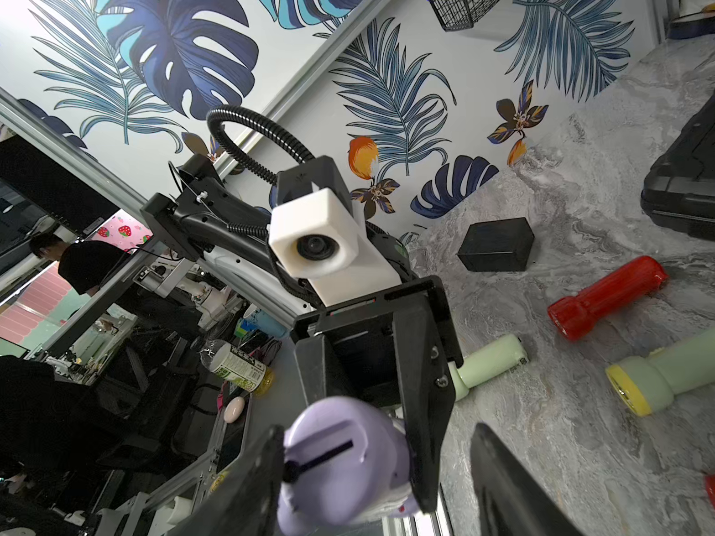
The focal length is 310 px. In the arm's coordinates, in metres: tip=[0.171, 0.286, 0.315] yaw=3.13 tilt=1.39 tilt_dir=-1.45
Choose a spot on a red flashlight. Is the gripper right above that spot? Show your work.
Red flashlight: at (576, 312)
Spot straight below the gripper: (381, 442)
Error right in the picture ≈ 0.090 m
Error up in the picture ≈ 0.208 m
Picture right, in the arm's axes = (cos(yaw), sin(yaw)) = (cos(3.13), sin(3.13)) = (-1.000, 0.012)
Picture up, in the arm's axes = (-sin(yaw), cos(yaw)) = (-0.012, -1.000)
Move = error right · picture right + error up · picture up = 0.090 · (-1.000, 0.012) + 0.208 · (-0.012, -1.000) = (-0.092, -0.207) m
Target = tip + move = (0.171, 0.286) + (-0.092, -0.207) = (0.079, 0.079) m
Length of the move = √((-0.092)² + (-0.207)²) = 0.227 m
Lined up (within 0.02 m)? 0.227 ≥ 0.02, so no
